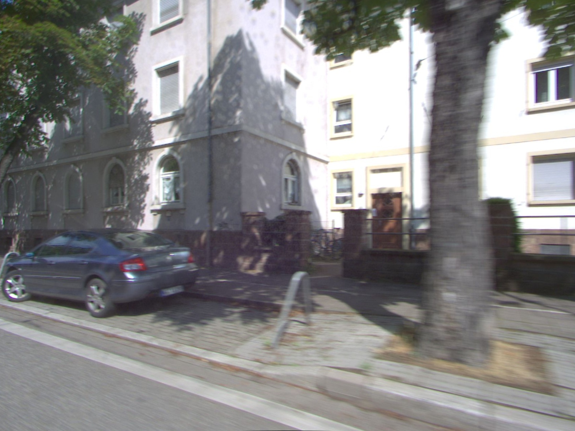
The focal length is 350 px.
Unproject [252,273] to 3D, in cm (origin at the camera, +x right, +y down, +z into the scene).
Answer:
(-97, 155, 981)

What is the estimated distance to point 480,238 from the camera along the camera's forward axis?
3384 mm

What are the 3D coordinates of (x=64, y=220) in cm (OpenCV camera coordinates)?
(-992, 23, 1564)

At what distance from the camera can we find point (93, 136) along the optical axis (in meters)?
14.5

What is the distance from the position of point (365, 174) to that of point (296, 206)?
3.57 m

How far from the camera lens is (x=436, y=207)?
3.51 m

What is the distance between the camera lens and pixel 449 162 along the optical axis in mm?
3380

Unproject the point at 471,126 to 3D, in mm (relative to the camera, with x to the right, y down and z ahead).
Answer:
(1727, -798, 3335)

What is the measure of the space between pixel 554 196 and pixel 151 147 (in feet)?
44.8

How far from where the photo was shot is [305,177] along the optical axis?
1379 centimetres

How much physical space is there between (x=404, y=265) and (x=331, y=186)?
793 cm

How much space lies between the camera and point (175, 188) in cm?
1231

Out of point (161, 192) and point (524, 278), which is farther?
point (161, 192)

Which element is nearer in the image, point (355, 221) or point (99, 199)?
point (355, 221)

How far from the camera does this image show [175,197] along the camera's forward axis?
40.5 ft

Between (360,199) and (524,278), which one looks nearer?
(524,278)

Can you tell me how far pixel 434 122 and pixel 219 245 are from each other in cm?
827

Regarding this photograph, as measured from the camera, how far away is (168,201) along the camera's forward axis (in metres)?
12.8

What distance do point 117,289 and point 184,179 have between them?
643 cm

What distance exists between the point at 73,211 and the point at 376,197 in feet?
42.2

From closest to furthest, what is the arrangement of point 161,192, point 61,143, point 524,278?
point 524,278
point 161,192
point 61,143

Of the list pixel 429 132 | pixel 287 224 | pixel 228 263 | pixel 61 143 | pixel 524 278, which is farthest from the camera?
pixel 61 143

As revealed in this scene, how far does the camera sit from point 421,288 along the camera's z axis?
7370mm
